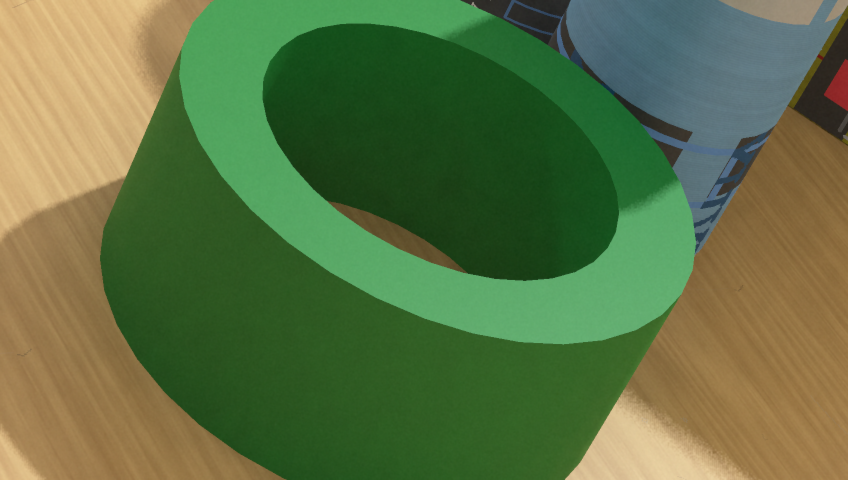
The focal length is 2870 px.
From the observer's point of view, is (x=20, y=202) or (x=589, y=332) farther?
(x=20, y=202)

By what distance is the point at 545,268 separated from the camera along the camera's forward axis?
0.60m

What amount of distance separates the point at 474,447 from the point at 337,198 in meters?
0.09

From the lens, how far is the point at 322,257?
20.56 inches

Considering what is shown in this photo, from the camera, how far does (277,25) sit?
574mm

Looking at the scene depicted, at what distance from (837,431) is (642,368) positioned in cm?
4.7

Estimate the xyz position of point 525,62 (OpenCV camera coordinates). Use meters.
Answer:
(0.021, -0.037, 0.600)

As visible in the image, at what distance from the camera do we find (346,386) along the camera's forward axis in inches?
20.95

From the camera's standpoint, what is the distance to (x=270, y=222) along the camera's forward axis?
524 millimetres

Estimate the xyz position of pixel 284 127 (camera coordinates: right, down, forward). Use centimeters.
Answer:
(-2.9, -2.3, 59.8)

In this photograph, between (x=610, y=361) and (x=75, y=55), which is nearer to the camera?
(x=610, y=361)

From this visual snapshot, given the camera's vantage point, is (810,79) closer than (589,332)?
No

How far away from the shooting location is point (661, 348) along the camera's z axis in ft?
2.06

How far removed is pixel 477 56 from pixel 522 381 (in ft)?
0.29

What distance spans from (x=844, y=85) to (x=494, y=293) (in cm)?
21.0

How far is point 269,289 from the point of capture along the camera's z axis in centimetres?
52.8

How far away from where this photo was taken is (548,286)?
0.54 metres

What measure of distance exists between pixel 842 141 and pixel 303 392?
234mm

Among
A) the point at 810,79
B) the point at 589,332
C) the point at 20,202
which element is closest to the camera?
the point at 589,332

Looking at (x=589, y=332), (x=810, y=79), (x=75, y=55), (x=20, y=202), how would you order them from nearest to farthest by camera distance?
(x=589, y=332), (x=20, y=202), (x=75, y=55), (x=810, y=79)

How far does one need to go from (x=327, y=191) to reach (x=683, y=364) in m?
0.09

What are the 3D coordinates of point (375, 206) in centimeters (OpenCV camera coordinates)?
(-1.1, -0.7, 62.1)

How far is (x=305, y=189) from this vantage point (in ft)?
1.76
